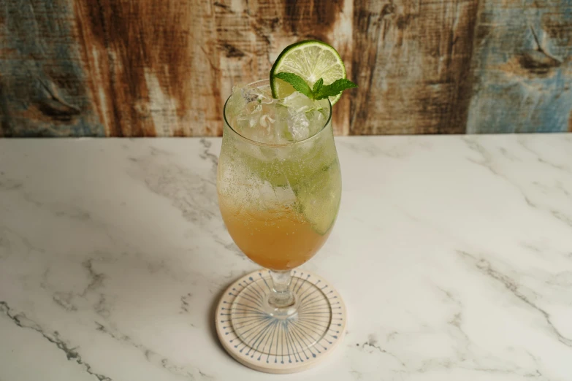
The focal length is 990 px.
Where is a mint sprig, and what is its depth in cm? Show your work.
Location: (317, 87)
Opposite edges: (276, 77), (356, 87)
Size in the image = sqrt((356 - 276)**2 + (87 - 77)**2) = 81 px
Real size ~ 5.2 cm
Distance from the camera = focal length * real size / size in the image = 990 * 5.2 / 81 = 63.6 cm
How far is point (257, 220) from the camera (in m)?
0.653
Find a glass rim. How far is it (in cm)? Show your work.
Location: (274, 144)
Opposite edges: (223, 116), (323, 129)
Size in the image = sqrt((323 - 223)**2 + (129 - 116)**2) = 101 px
Real size ~ 6.7 cm
Distance from the camera = focal length * real size / size in the image = 990 * 6.7 / 101 = 65.7 cm
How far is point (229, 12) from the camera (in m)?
0.819
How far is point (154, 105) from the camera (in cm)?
88.1
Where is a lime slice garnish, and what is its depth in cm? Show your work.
Location: (307, 66)
Opposite edges: (270, 74), (341, 59)
Size in the image = sqrt((341 - 270)**2 + (74 - 59)**2) = 73 px
Real size ~ 4.8 cm
Distance from the camera = focal length * real size / size in the image = 990 * 4.8 / 73 = 65.1 cm
